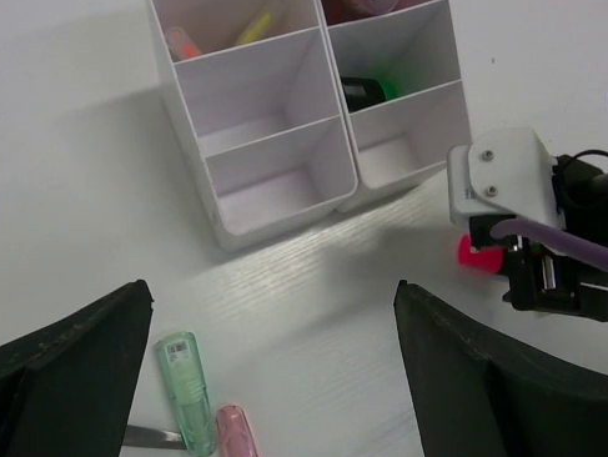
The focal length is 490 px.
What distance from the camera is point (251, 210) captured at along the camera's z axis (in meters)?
0.380

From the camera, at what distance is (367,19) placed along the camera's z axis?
0.311m

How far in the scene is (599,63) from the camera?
503 mm

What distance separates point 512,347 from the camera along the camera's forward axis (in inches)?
3.64

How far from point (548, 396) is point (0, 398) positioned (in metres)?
0.078

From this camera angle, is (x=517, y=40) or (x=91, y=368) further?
(x=517, y=40)

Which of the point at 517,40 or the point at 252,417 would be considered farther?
the point at 517,40

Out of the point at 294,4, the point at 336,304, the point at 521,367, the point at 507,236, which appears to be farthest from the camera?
the point at 336,304

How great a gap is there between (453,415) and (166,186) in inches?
12.29

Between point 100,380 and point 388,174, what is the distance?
336 millimetres

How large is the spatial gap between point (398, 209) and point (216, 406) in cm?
21.2

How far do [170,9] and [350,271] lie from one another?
22.5cm

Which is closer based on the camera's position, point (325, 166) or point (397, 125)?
point (325, 166)

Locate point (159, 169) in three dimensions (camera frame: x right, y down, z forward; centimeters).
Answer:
(-11.1, -4.5, 37.3)

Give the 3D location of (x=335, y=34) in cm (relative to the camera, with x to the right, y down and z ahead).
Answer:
(2.0, -12.3, 31.1)

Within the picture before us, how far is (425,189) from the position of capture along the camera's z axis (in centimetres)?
42.2

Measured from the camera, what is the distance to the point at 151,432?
0.328m

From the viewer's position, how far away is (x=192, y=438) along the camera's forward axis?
324 millimetres

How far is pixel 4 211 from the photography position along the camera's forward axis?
0.340m

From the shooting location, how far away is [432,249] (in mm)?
411

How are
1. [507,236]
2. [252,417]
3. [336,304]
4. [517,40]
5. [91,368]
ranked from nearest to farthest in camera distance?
1. [91,368]
2. [507,236]
3. [252,417]
4. [336,304]
5. [517,40]

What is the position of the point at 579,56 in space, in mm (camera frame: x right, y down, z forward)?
(279, -174, 498)

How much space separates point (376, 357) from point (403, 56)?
0.237 meters
